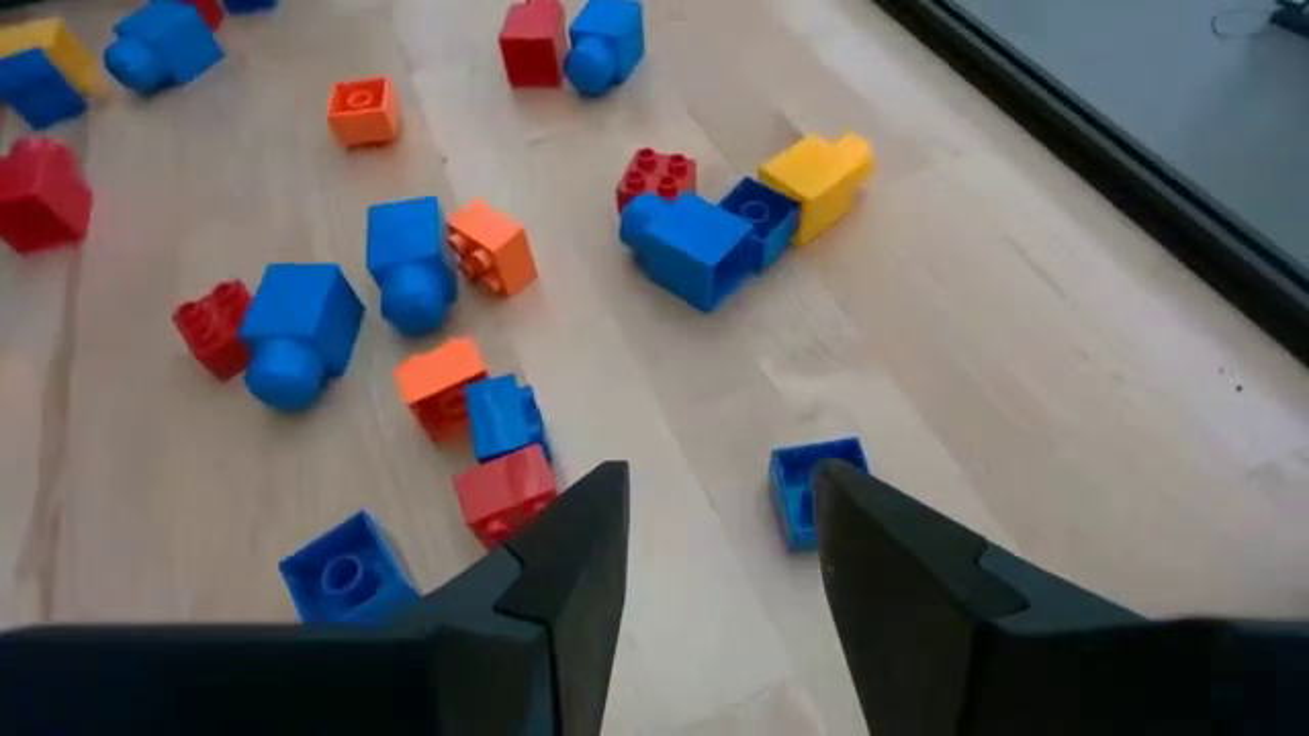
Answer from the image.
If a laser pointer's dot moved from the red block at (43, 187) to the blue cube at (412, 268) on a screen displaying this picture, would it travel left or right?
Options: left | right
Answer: right
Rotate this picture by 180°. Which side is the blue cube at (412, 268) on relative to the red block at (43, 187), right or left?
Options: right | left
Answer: left
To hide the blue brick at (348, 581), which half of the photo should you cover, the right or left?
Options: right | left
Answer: left
